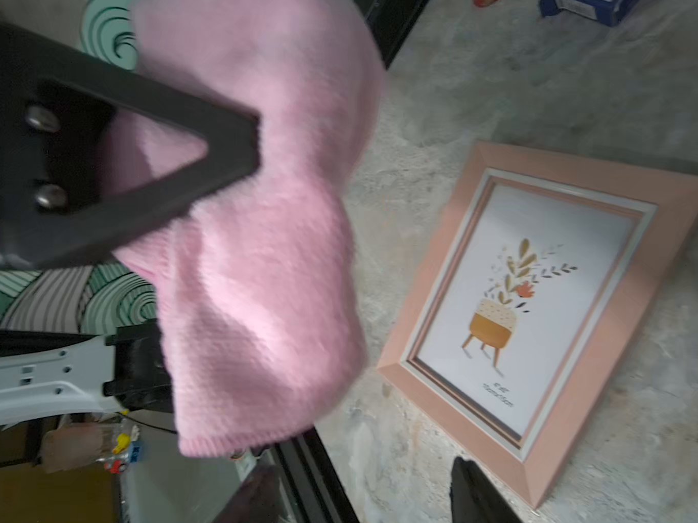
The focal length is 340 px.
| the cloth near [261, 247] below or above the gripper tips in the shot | above |
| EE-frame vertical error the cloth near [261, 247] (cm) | up 6 |
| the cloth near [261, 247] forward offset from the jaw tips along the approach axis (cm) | 2 |
